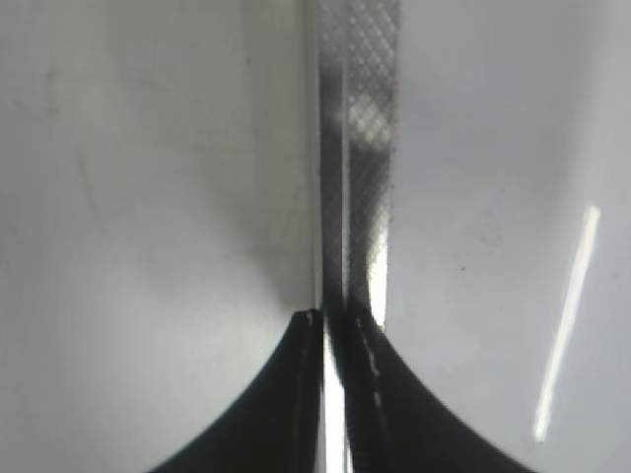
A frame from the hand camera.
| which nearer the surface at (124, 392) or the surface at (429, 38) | the surface at (429, 38) |
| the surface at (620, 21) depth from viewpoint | 10.4 cm |
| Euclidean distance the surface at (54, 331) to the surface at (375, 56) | 10.0 cm |
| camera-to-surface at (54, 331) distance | 12.0 cm |
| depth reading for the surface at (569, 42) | 10.5 cm |
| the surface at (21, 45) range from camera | 9.4 cm |
